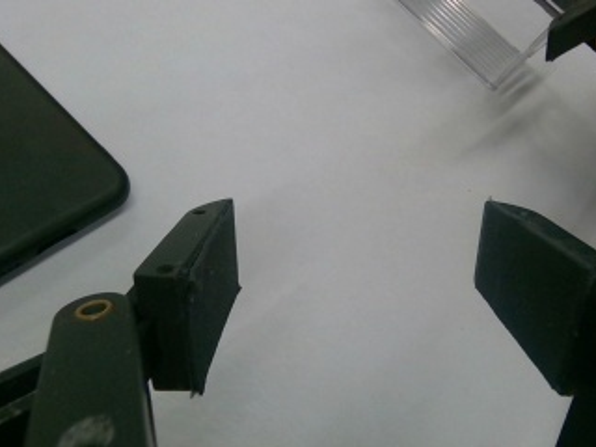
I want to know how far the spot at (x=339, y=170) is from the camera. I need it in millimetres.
About 229 mm.

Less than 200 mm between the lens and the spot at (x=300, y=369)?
Yes.

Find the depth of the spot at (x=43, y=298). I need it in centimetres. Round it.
About 15 cm.

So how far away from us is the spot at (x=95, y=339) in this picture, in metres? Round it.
About 0.06 m.

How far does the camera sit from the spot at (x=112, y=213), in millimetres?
About 173 mm.

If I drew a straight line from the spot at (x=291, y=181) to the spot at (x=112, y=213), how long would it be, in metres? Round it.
About 0.09 m.

